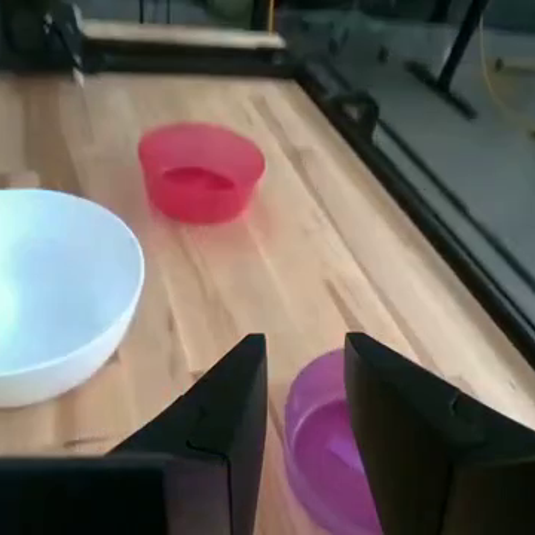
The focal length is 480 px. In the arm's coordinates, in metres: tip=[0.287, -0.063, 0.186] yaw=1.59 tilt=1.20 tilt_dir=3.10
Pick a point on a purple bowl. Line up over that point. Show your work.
Purple bowl: at (320, 433)
Spot straight below the gripper: below the image
Error right in the image: about 0.063 m
Error up in the image: about 0.098 m
Image right, in the arm's axes = (cos(yaw), sin(yaw)) = (cos(1.59), sin(1.59)) = (-0.019, 1.000)
Image up, in the arm's axes = (-sin(yaw), cos(yaw)) = (-1.000, -0.019)
Move = error right * image right + error up * image up = 0.063 * (-0.019, 1.000) + 0.098 * (-1.000, -0.019) = (-0.099, 0.061) m
Goal = tip + move = (0.287, -0.063) + (-0.099, 0.061) = (0.188, -0.002) m
Distance to move = sqrt((-0.099)^2 + 0.061^2) = 0.116 m
Lined up before moving (within 0.02 m)? 0.116 >= 0.02, so no
